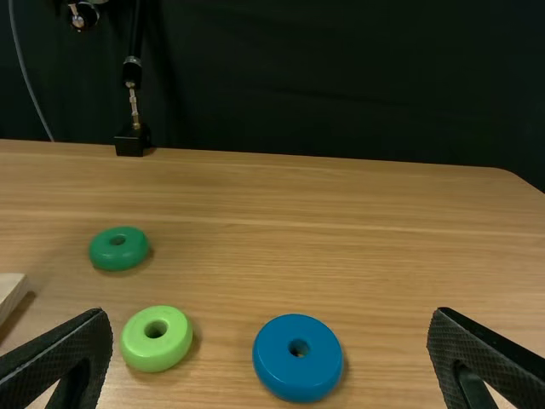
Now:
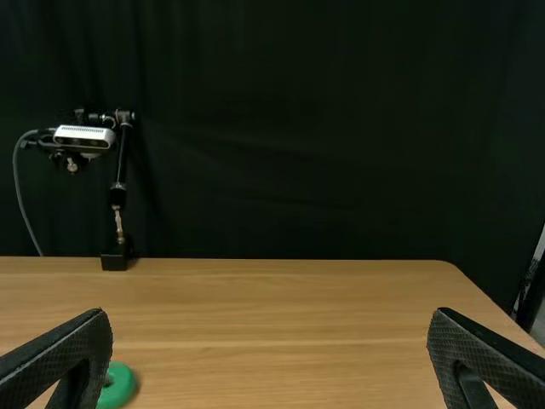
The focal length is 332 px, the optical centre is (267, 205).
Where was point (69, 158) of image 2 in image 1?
[72, 6]
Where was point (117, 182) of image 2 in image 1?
[132, 56]
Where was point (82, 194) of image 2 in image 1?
[94, 78]
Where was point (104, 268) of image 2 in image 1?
[118, 154]
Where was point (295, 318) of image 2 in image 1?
[330, 205]
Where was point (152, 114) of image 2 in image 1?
out of view
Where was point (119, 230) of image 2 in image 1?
[134, 113]
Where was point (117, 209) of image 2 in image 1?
[131, 87]
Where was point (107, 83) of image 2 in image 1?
out of view
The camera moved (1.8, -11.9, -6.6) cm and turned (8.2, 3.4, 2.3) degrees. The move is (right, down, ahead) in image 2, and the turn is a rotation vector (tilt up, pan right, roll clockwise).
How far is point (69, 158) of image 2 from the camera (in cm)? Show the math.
Same point in image 1: (72, 6)
Lens distortion: small
Corrected for the turn = (72, 6) rotated by (-8.2, -3.4, -2.3) degrees = (53, 68)
Shift in y = 68 − 158 = -90 px
Pixels from centre = 68 − 205 = -137 px
Depth = (focal length × move down − pixels from centre × move ahead) / shift = (332 × (-11.9) − (-137) × (-6.6)) / (-90) = (-3950.8 − 904.2) / (-90) = -4855 / (-90) = 53.9 cm
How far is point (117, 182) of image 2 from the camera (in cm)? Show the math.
Same point in image 1: (132, 56)
Lens distortion: small
Corrected for the turn = (132, 56) rotated by (-8.2, -3.4, -2.3) degrees = (111, 113)
Shift in y = 113 − 182 = -69 px
Pixels from centre = 113 − 205 = -92 px
Depth = (focal length × move down − pixels from centre × move ahead) / shift = (332 × (-11.9) − (-92) × (-6.6)) / (-69) = (-3950.8 − 607.2) / (-69) = -4558 / (-69) = 66.1 cm
